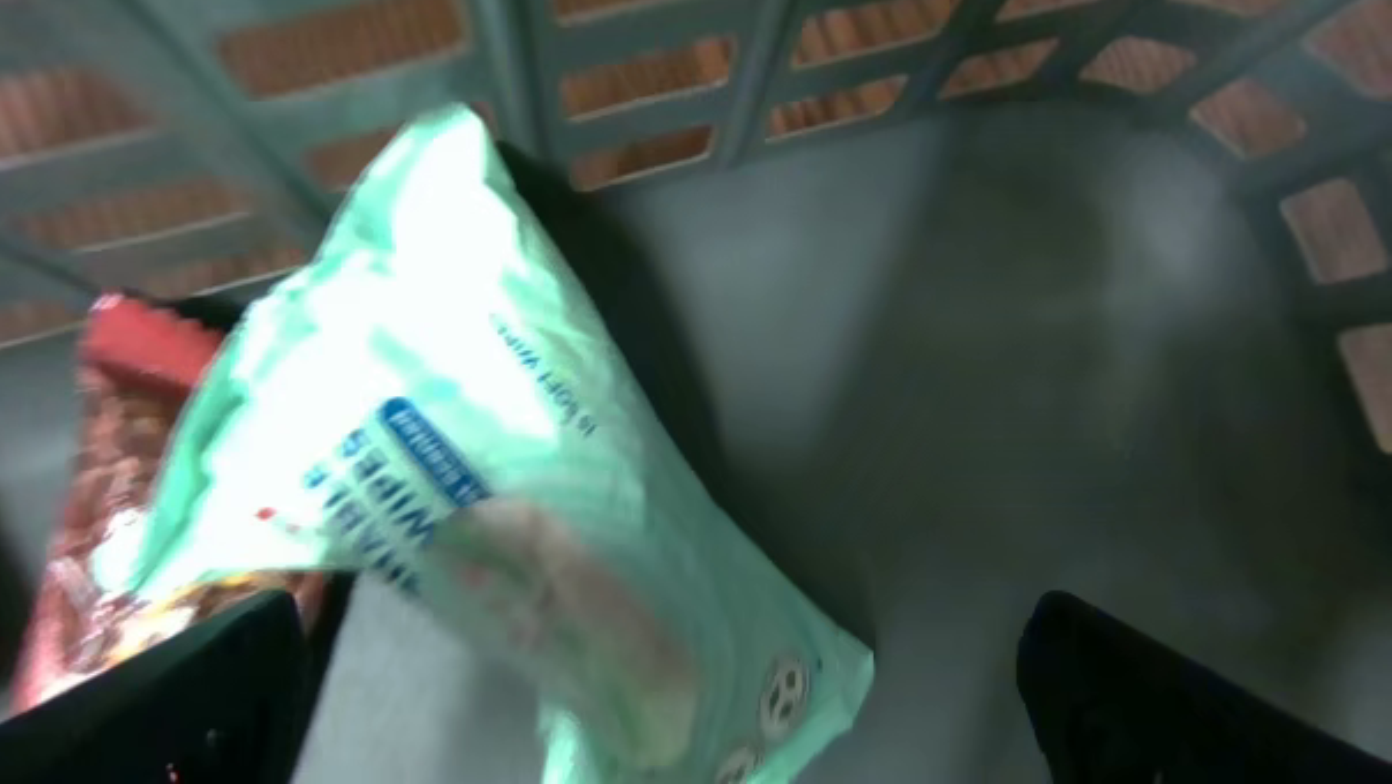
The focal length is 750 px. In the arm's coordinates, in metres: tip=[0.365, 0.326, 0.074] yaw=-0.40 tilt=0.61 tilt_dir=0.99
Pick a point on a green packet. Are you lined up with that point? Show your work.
Green packet: pixel (420, 441)
Going straight down, the gripper lands at: (645, 621)
Offset right in the image ~ -0.030 m
Offset up in the image ~ 0.024 m
Image right, in the arm's axes = (cos(yaw), sin(yaw)) = (cos(-0.40), sin(-0.40)) = (0.921, -0.389)
Image up, in the arm's axes = (-sin(yaw), cos(yaw)) = (0.389, 0.921)
Move = offset right * image right + offset up * image up = -0.030 * (0.921, -0.389) + 0.024 * (0.389, 0.921) = (-0.018, 0.034) m
New position = tip + move = (0.365, 0.326) + (-0.018, 0.034) = (0.347, 0.360) m
Distance to move = sqrt((-0.018)**2 + 0.034**2) = 0.038 m
Lined up (within 0.02 m)? 0.038 >= 0.02, so no
